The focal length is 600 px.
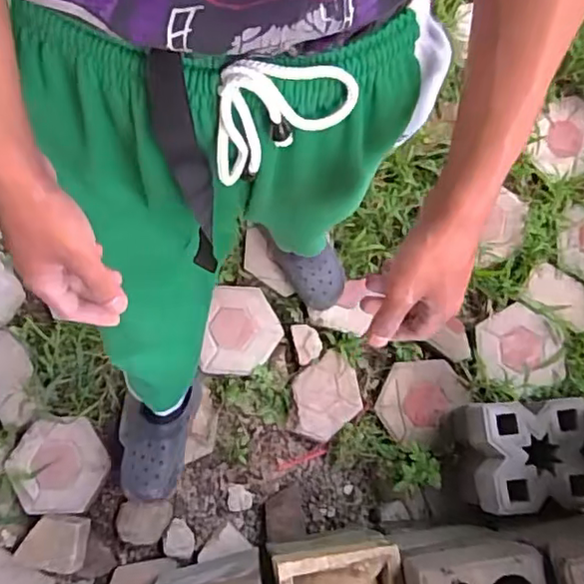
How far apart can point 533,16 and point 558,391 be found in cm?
110.1

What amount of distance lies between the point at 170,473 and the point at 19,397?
0.399 meters

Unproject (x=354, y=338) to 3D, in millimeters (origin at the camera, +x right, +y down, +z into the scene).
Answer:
(141, 106, 1362)

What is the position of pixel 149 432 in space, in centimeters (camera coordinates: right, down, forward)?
(-26.9, 26.5, 113.2)

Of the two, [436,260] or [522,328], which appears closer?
[436,260]

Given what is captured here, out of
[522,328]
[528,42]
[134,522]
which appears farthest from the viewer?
[522,328]

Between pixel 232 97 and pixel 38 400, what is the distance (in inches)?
42.93

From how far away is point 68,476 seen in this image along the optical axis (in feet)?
4.033

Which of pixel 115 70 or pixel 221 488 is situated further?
pixel 221 488

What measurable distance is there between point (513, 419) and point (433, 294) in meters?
0.799

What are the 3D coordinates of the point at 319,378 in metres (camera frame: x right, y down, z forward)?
(0.061, 0.190, 1.321)

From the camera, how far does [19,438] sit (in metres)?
1.260

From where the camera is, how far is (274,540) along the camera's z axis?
4.026 feet

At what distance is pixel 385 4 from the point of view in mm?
334

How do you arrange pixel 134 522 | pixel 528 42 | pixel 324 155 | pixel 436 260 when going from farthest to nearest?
pixel 134 522 > pixel 324 155 > pixel 436 260 > pixel 528 42

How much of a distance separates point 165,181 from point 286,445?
37.37 inches

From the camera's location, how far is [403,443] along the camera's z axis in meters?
1.273

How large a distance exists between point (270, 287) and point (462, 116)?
0.988 meters

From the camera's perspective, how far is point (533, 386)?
1.304 metres

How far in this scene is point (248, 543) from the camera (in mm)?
1224

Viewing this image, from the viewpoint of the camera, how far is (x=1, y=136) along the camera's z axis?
1.246 feet

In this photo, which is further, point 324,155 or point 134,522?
point 134,522

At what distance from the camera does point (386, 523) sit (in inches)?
47.80
